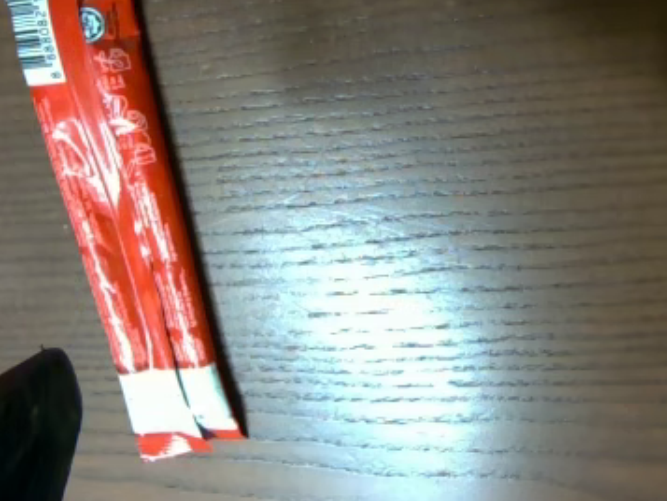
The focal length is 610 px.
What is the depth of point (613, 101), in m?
0.14
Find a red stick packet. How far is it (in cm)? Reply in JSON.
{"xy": [85, 75], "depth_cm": 14.1}
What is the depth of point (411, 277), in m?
0.16
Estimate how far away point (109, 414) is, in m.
0.19
